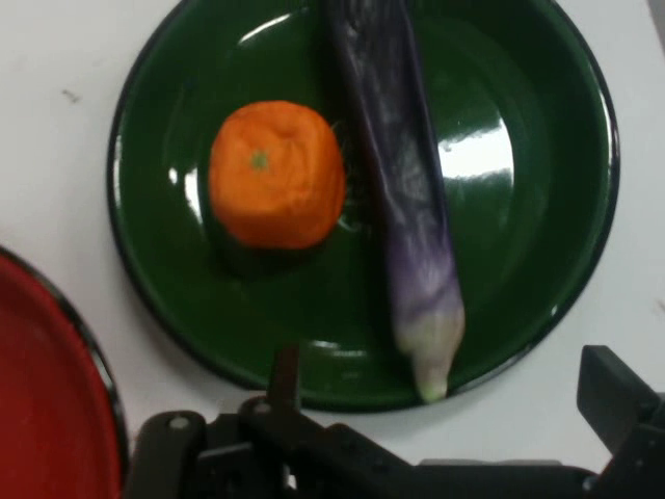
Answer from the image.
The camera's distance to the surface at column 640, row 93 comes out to 31.0 cm.
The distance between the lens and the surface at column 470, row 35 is 31.1 cm.
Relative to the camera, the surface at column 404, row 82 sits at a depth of 28.4 cm.
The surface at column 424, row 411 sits 28.6 cm from the camera.
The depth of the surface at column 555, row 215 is 29.2 cm.
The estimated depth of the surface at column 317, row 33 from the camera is 31.7 cm.
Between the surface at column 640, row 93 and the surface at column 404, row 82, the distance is 12.0 cm.
